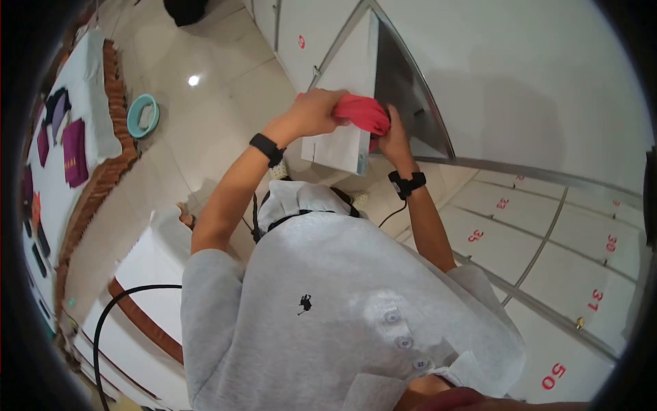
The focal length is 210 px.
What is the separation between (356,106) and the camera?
1.088ft

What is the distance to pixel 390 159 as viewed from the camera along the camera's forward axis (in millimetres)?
423

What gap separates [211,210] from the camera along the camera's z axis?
271 millimetres

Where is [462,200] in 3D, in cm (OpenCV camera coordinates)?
(106.6, 0.6, 160.3)

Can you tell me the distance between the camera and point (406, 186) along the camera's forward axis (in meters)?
0.427

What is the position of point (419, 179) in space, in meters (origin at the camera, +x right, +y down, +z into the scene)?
(0.166, -0.041, 0.417)

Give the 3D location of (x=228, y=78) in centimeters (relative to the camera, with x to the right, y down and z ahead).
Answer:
(-72.5, -79.0, 106.3)

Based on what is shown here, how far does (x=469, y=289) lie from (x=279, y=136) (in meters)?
0.393

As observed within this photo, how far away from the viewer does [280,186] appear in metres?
0.485

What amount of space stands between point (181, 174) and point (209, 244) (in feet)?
4.140

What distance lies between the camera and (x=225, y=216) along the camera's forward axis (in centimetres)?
27.8

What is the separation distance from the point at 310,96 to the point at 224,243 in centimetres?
29.2

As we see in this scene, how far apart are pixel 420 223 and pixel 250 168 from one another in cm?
33.7

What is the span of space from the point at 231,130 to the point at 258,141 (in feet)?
3.710

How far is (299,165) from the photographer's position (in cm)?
137.3

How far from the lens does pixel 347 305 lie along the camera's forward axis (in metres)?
0.201

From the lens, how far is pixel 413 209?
1.416 feet
